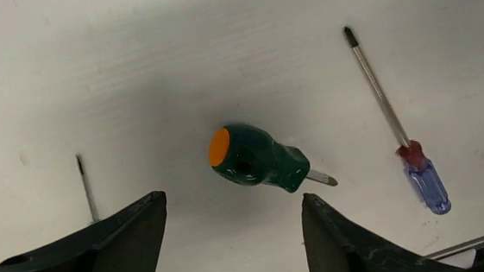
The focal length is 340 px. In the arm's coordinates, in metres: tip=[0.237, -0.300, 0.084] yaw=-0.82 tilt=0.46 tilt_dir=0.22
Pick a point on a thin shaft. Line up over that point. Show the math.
Thin shaft: pixel (387, 110)
Going straight down, the gripper lands at: (216, 159)
Error right in the picture ≈ 0.117 m
Error up in the picture ≈ 0.011 m
Picture right, in the arm's axes = (cos(yaw), sin(yaw)) = (cos(-0.82), sin(-0.82)) = (0.682, -0.731)
Picture up, in the arm's axes = (-sin(yaw), cos(yaw)) = (0.731, 0.682)
Move = error right * picture right + error up * picture up = 0.117 * (0.682, -0.731) + 0.011 * (0.731, 0.682) = (0.088, -0.078) m
Target = tip + move = (0.237, -0.300) + (0.088, -0.078) = (0.325, -0.378) m
Length of the move = sqrt(0.088^2 + (-0.078)^2) = 0.118 m
Lined up already (within 0.02 m)? 0.118 >= 0.02, so no
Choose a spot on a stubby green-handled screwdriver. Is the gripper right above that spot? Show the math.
Stubby green-handled screwdriver: pixel (246, 156)
Going straight down, the gripper lands at: (216, 159)
Error right in the picture ≈ 0.015 m
Error up in the picture ≈ 0.002 m
Picture right, in the arm's axes = (cos(yaw), sin(yaw)) = (cos(-0.82), sin(-0.82)) = (0.682, -0.731)
Picture up, in the arm's axes = (-sin(yaw), cos(yaw)) = (0.731, 0.682)
Move = error right * picture right + error up * picture up = 0.015 * (0.682, -0.731) + 0.002 * (0.731, 0.682) = (0.012, -0.010) m
Target = tip + move = (0.237, -0.300) + (0.012, -0.010) = (0.249, -0.310) m
Length of the move = sqrt(0.012^2 + (-0.010)^2) = 0.016 m
Lined up (within 0.02 m)? 0.016 < 0.02, so yes
